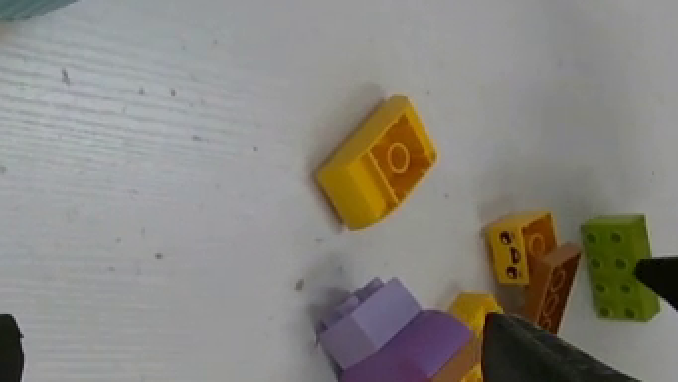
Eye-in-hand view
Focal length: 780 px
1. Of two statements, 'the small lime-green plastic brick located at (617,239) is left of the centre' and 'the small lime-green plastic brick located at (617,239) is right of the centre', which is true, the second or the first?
The second.
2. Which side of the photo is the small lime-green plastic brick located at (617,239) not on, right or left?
Left.
